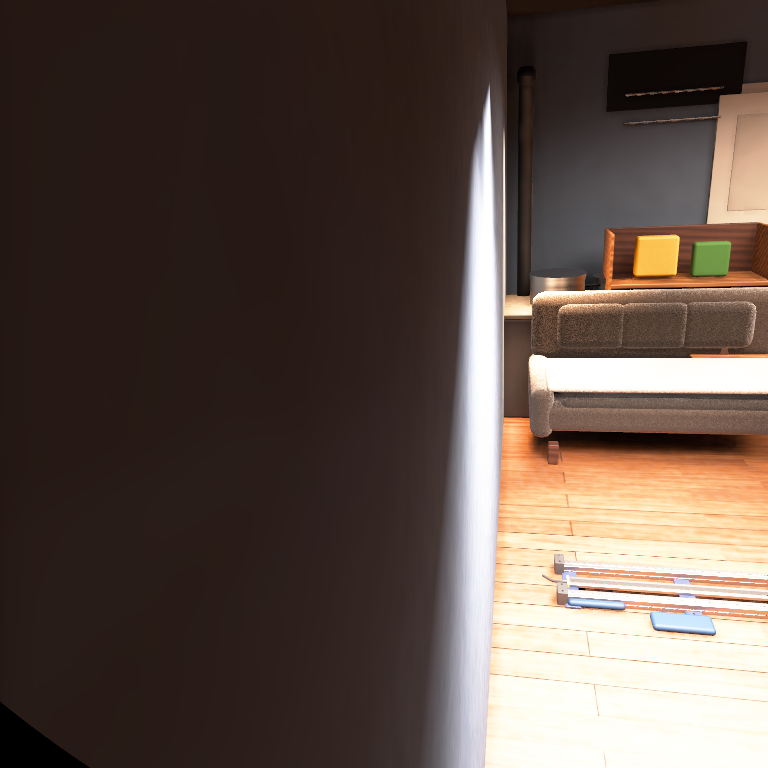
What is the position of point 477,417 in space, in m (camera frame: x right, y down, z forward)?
(0.203, 0.073, 1.373)

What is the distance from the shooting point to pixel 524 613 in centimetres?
250.4

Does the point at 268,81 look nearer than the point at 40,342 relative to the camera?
No

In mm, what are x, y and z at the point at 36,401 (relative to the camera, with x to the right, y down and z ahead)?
(-60, 3, 110)

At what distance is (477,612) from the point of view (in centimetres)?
143.7

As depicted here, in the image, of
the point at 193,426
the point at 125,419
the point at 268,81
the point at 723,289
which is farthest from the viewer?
the point at 723,289

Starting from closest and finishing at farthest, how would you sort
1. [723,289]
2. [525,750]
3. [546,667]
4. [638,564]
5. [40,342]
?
[40,342] → [525,750] → [546,667] → [638,564] → [723,289]

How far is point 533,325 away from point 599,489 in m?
1.177

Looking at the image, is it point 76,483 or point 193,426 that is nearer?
point 76,483

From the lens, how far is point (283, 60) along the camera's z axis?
224 millimetres

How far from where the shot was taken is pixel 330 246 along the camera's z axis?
282mm

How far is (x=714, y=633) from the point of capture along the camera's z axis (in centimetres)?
231.7

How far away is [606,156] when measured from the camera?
4.483m

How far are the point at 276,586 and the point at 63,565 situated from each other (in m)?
0.113

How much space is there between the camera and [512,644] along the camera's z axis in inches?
92.49

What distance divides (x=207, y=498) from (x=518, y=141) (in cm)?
456.2

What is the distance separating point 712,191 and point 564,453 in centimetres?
220.5

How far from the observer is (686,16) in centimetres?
411.7

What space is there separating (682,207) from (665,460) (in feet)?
6.437

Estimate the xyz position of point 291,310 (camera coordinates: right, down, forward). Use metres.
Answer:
(-0.034, -0.027, 0.234)

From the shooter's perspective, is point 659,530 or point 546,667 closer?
point 546,667

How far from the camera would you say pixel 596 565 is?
270.8cm

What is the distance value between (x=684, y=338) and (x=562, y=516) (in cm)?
149.1
